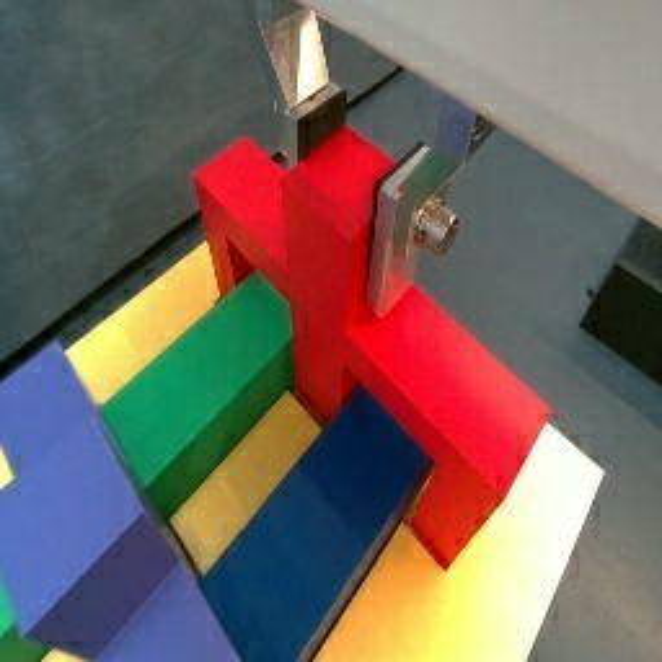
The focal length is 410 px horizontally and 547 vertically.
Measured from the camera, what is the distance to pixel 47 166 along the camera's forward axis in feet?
0.924

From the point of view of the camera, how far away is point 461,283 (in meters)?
0.318

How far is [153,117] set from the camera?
12.60 inches

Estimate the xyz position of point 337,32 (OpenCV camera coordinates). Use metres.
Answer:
(0.015, -0.234, 0.416)

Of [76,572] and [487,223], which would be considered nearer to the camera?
[76,572]

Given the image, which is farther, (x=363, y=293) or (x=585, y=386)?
(x=585, y=386)

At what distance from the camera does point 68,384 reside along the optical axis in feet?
0.511

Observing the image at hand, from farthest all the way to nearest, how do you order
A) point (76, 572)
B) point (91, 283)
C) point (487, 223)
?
point (487, 223) → point (91, 283) → point (76, 572)

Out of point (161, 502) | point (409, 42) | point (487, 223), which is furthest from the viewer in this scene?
point (487, 223)

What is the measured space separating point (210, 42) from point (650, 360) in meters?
0.384

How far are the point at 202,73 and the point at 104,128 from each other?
0.089 m

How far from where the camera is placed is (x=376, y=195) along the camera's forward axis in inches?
4.52

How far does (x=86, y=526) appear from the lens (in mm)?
99

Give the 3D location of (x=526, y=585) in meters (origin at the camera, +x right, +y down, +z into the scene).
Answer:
(0.083, 0.077, 0.163)

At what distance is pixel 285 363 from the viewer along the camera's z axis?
19.3 cm

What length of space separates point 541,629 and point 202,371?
19.4cm

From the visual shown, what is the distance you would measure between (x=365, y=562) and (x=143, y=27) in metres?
0.334

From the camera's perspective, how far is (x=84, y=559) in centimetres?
9.6

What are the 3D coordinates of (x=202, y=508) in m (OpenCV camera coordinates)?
(-0.052, 0.057, 0.176)

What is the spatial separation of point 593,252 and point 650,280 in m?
0.088

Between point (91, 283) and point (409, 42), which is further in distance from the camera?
point (91, 283)

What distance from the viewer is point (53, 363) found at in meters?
0.160

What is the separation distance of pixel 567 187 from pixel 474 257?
5.05 inches
